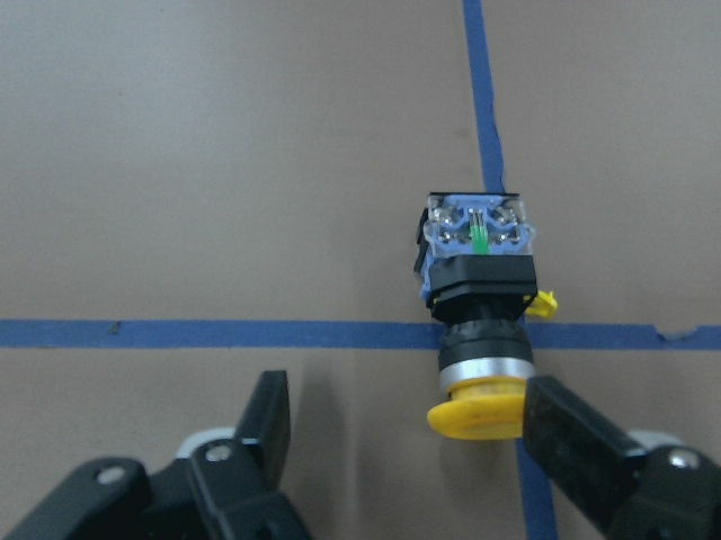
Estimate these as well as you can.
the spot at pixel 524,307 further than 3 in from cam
Yes
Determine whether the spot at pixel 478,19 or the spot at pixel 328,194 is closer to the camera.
The spot at pixel 328,194
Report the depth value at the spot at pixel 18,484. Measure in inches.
6.1 in
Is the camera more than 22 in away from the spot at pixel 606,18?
No
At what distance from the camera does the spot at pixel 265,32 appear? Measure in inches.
9.5 in
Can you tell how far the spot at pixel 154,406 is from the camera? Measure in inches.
6.6 in
